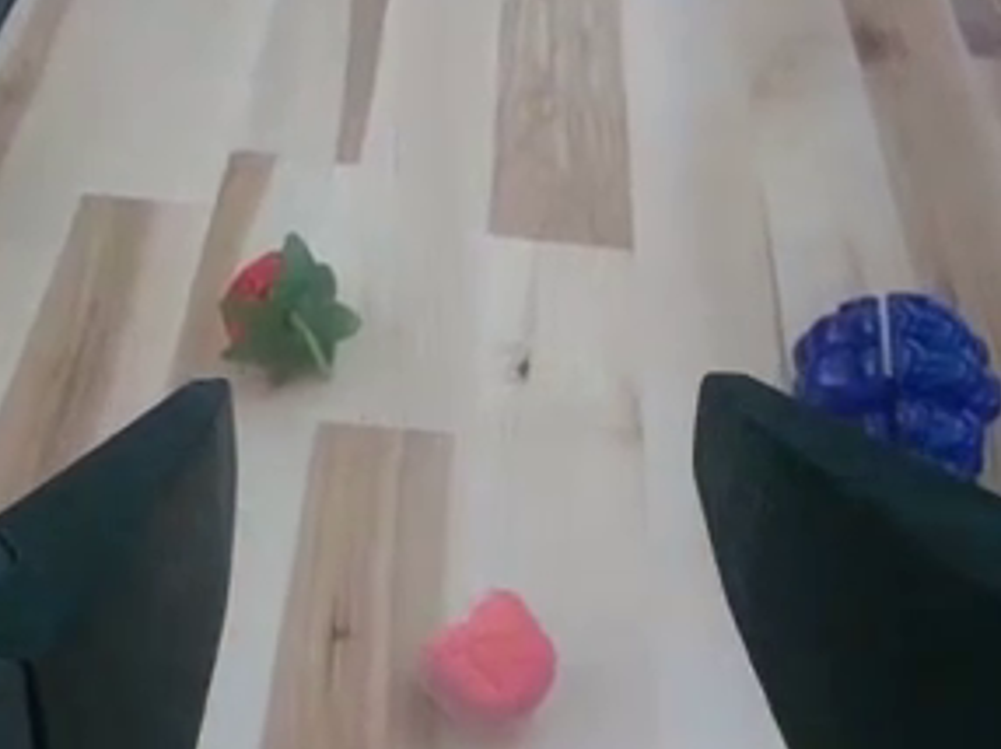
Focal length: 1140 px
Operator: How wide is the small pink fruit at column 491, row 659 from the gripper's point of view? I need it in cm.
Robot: 2.7 centimeters.
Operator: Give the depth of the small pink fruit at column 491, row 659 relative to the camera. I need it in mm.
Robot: 247 millimeters.
